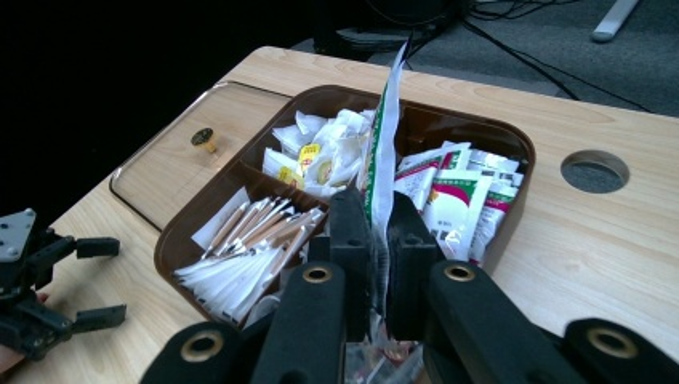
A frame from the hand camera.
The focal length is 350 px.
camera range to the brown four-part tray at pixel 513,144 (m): 0.284
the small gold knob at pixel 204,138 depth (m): 0.446
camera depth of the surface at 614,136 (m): 0.316
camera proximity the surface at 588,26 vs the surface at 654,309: surface at 654,309
